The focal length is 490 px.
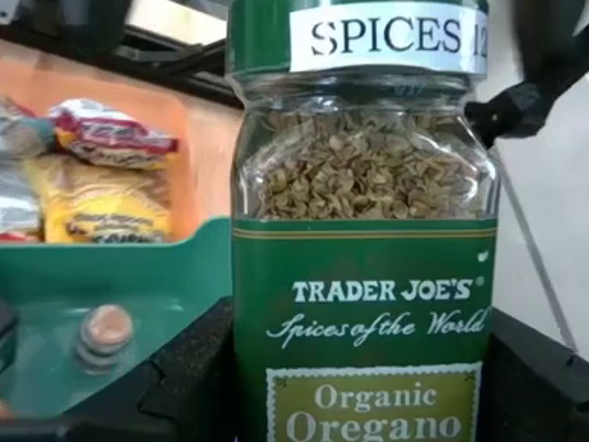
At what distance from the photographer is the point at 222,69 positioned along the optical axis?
0.636 m

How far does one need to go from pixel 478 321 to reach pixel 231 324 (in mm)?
42

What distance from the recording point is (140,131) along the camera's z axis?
1.443ft

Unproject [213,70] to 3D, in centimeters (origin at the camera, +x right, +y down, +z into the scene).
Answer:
(-10.3, -19.1, 63.0)

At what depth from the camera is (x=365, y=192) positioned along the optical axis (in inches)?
2.91

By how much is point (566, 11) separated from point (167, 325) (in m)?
0.411

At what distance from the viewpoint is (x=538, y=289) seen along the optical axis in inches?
91.93

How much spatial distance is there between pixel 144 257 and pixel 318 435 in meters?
0.348

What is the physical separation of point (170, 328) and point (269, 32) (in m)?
0.401

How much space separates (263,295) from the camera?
0.247 ft

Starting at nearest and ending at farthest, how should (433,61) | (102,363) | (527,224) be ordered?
(433,61), (102,363), (527,224)

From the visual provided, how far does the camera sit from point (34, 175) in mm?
419

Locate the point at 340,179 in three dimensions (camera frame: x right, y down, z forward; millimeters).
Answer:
(7, -6, 74)

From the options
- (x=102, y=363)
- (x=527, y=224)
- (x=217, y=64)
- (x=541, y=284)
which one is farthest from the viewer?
(x=527, y=224)

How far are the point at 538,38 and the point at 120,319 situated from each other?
1.128 ft

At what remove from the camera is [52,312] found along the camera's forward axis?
39.9cm

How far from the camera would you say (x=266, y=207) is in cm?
7.5

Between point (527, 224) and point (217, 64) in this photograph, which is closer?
point (217, 64)

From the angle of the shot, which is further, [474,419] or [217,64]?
[217,64]

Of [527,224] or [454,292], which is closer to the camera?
[454,292]

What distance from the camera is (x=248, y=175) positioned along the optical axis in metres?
0.077

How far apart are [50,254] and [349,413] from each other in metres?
0.342

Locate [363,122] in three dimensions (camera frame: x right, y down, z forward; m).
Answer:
(0.010, -0.015, 0.074)
